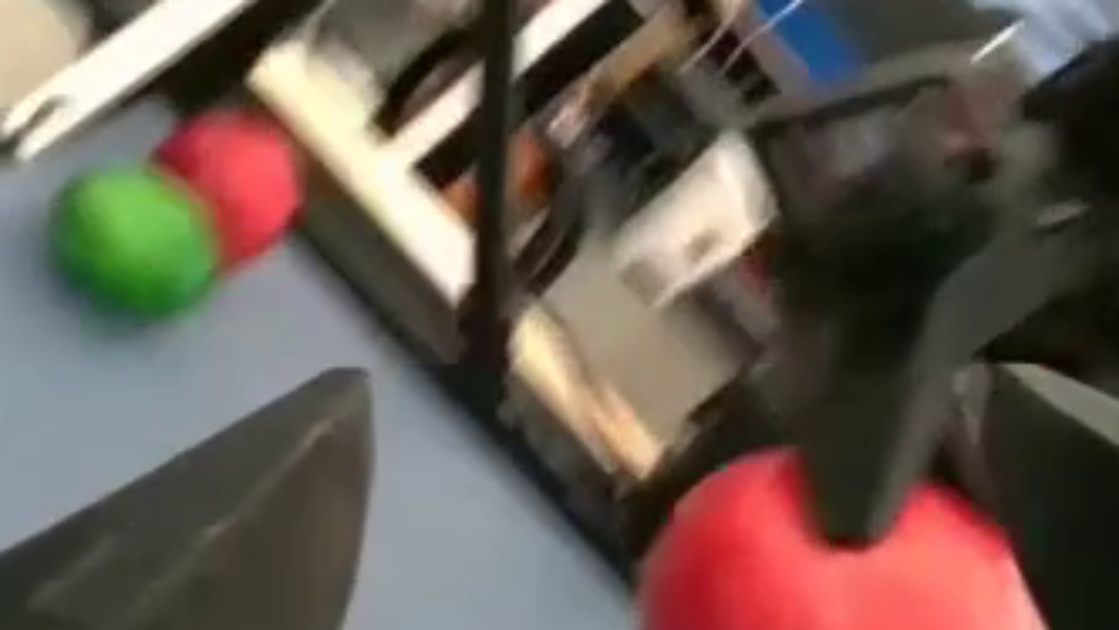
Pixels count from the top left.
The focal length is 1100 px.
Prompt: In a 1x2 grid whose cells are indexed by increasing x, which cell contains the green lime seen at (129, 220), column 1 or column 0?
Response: Column 0.

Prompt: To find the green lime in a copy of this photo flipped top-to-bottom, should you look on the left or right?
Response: Left.

